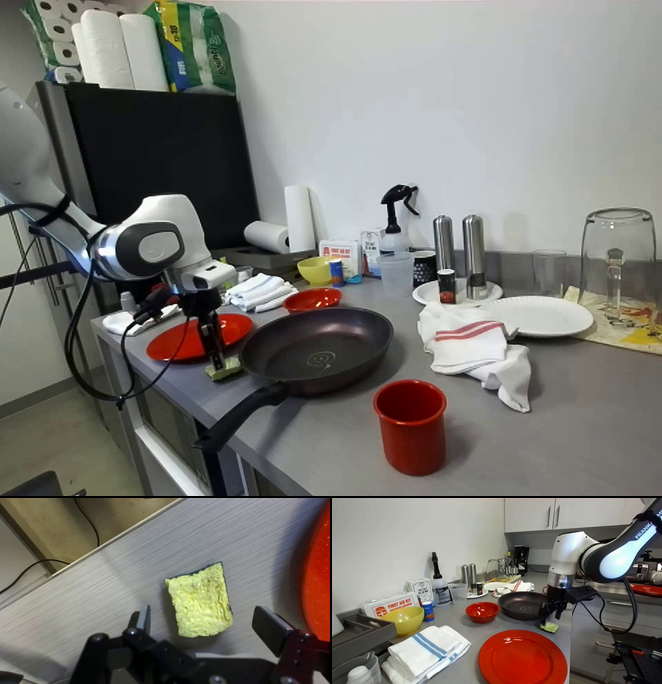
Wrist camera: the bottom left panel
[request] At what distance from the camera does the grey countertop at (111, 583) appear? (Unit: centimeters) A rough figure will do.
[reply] Approx. 18 centimeters
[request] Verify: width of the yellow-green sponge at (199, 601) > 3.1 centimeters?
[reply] Yes
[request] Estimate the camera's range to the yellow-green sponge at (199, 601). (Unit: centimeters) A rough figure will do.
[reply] Approx. 17 centimeters
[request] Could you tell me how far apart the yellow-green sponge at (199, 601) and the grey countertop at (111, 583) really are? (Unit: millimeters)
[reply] Approx. 86 millimeters
